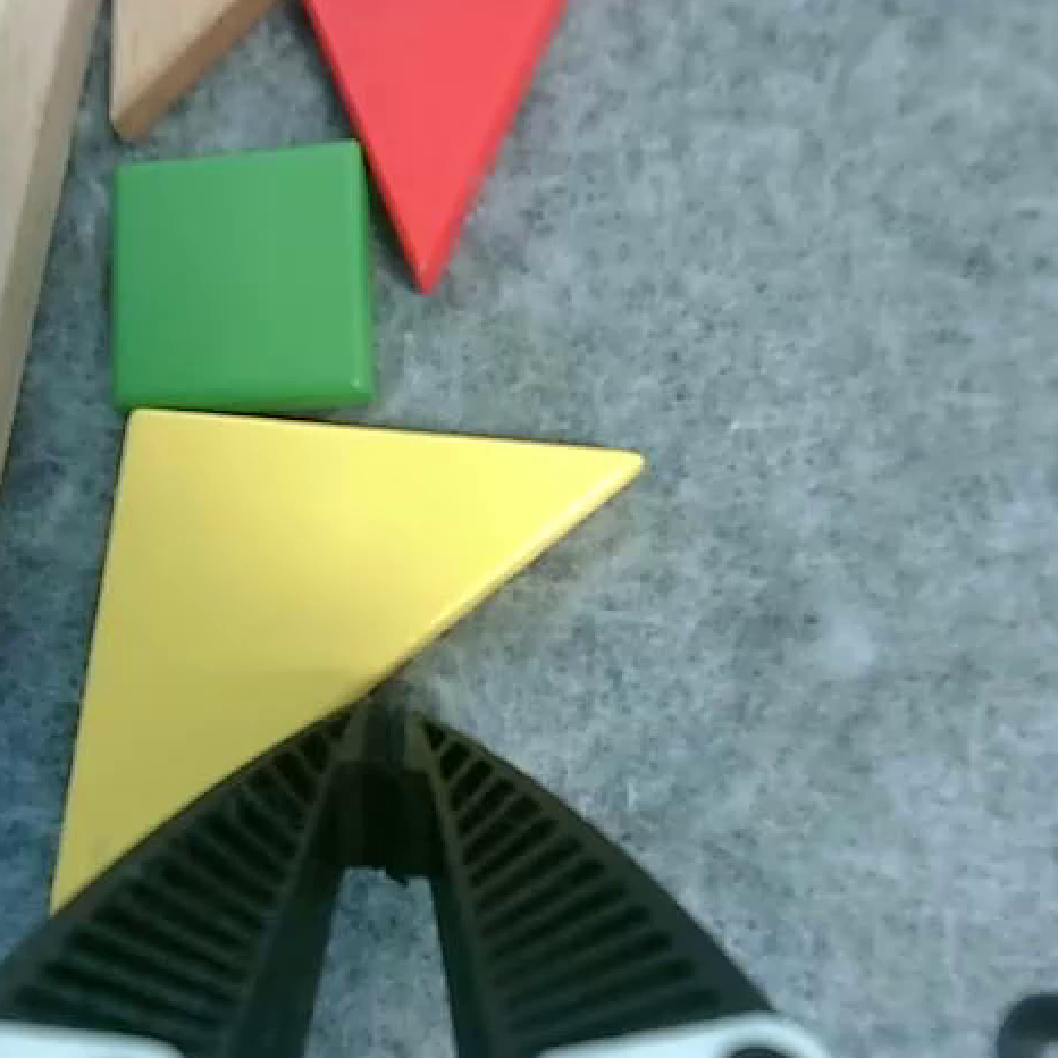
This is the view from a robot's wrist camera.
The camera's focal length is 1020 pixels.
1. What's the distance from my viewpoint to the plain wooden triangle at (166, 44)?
Roughly 5.8 in from the viewpoint.
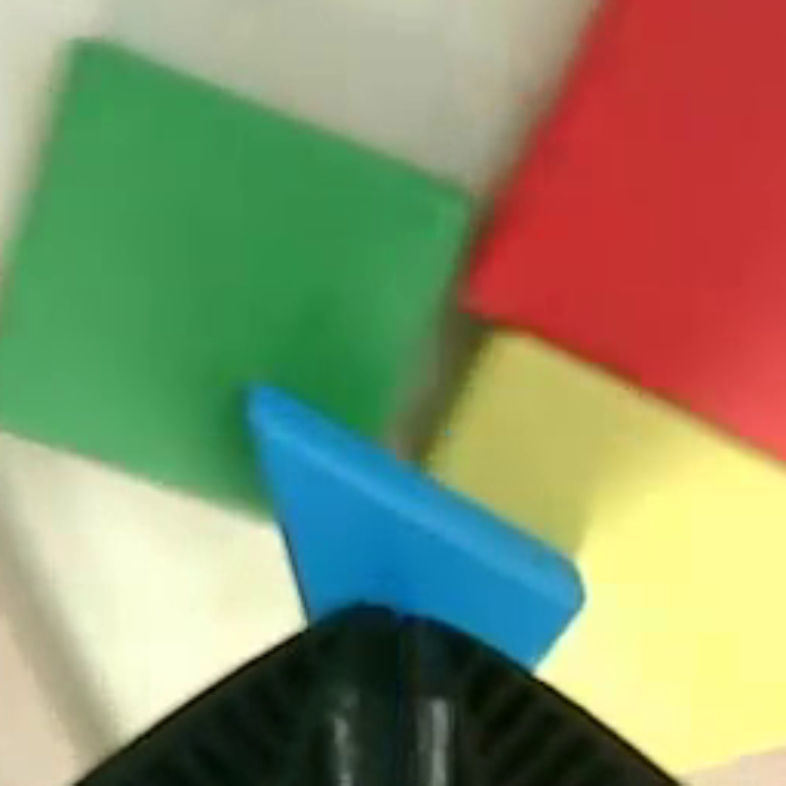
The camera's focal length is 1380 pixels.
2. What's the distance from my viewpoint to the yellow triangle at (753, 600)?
Roughly 5.2 in from the viewpoint.
